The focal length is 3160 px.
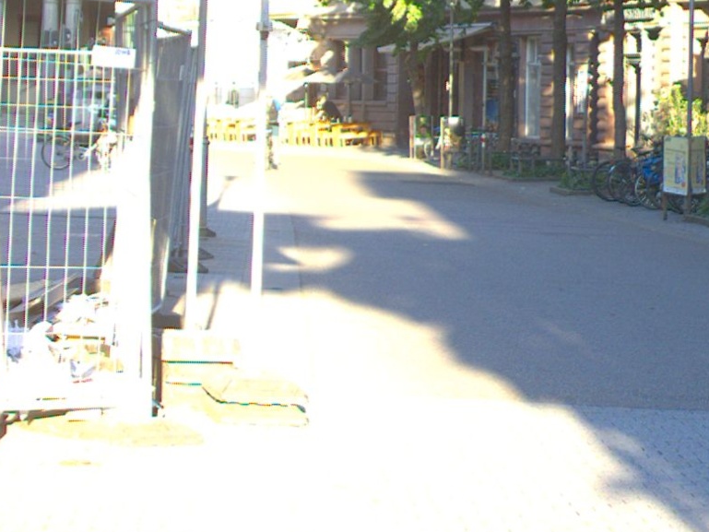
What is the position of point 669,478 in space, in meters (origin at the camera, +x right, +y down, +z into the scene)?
(1.41, 0.95, 14.13)

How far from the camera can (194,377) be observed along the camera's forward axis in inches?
632

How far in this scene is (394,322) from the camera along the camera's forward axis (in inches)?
906

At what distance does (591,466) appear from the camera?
563 inches

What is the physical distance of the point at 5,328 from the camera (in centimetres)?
1542

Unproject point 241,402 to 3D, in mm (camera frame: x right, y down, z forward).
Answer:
(-551, 658, 15427)

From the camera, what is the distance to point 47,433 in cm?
1466

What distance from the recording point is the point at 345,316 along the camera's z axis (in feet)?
76.9

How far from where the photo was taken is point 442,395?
1762 centimetres

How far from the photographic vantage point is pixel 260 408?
15.2 m

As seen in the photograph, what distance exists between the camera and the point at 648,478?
14.1 meters
